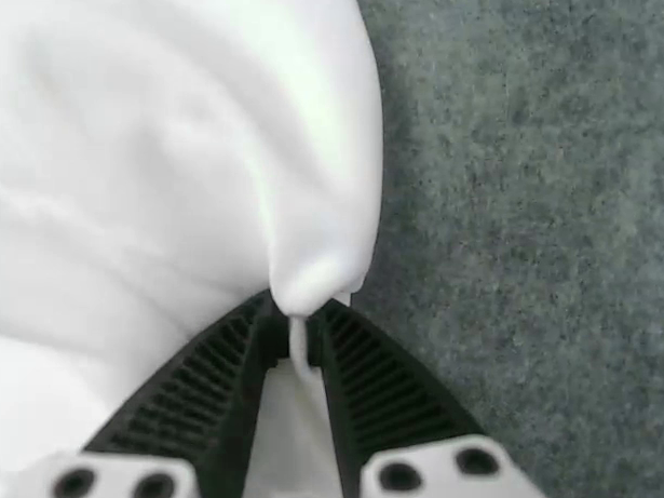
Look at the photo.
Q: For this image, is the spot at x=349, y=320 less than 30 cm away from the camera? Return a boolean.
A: True
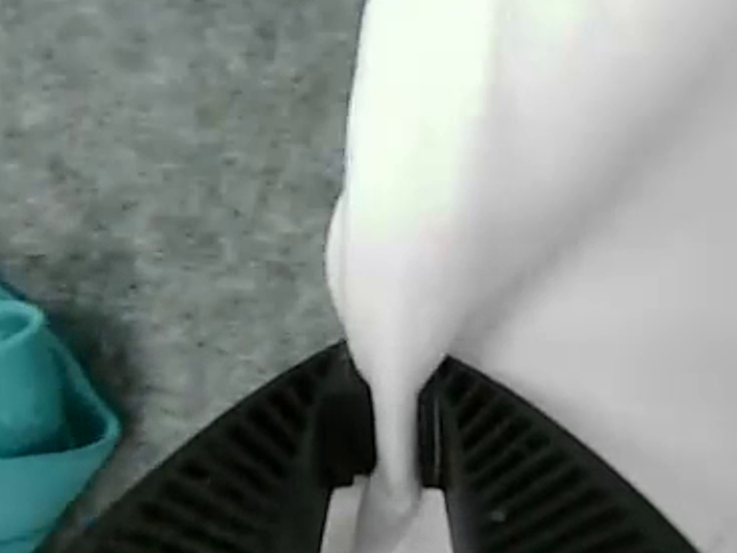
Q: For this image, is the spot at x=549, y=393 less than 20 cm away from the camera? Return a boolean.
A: True
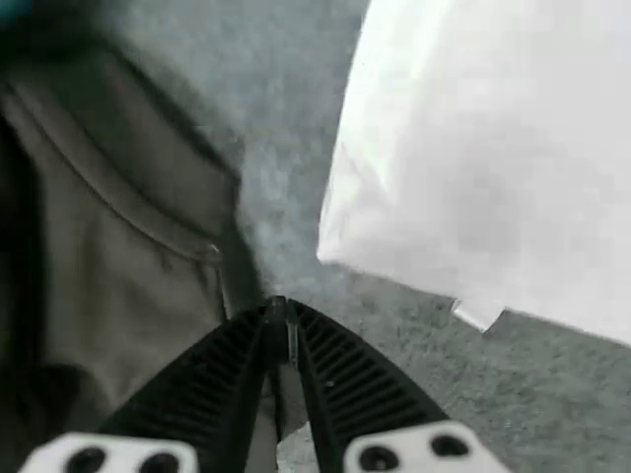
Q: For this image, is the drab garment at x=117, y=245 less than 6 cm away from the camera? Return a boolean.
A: False
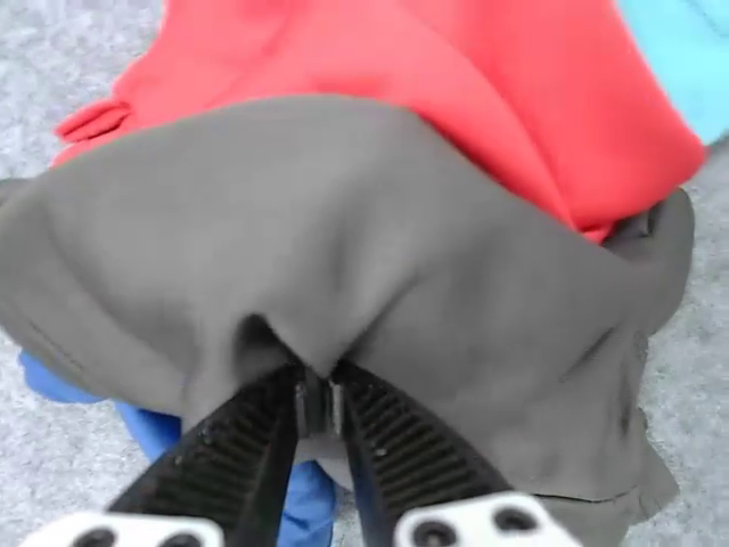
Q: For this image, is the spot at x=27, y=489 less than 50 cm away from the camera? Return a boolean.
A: True
